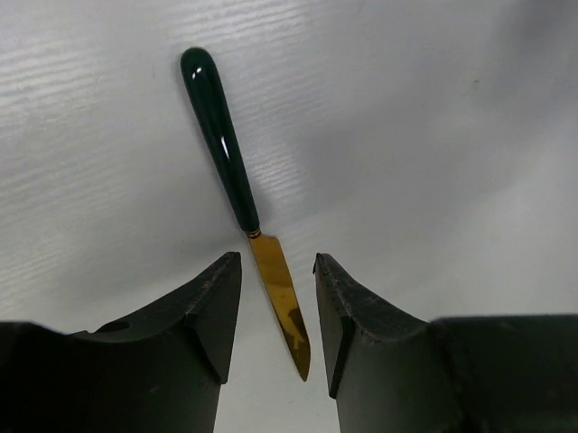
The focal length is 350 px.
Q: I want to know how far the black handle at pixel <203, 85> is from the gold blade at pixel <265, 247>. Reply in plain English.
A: I'd say 8 centimetres.
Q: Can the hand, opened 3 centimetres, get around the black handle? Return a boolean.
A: true
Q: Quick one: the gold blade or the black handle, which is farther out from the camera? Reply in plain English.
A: The gold blade is deeper.
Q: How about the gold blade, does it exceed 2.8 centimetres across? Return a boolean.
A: false
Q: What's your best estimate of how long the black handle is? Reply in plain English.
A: 8 centimetres, roughly.
